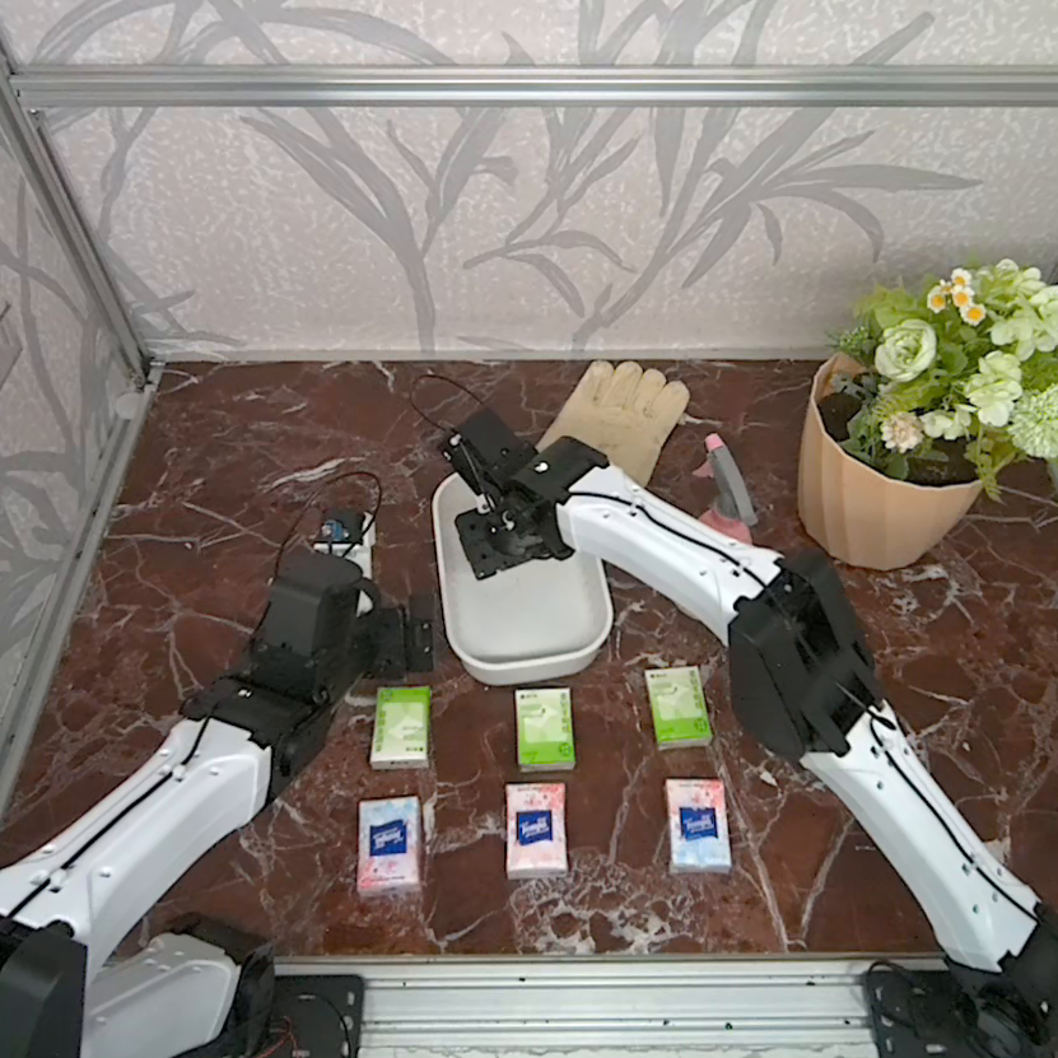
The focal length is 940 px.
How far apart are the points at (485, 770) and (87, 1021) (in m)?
0.482
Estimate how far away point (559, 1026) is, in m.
0.761
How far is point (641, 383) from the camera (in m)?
1.193
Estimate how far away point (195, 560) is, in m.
1.039
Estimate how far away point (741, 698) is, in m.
0.658
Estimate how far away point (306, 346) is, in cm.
126.2
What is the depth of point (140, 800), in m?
0.522
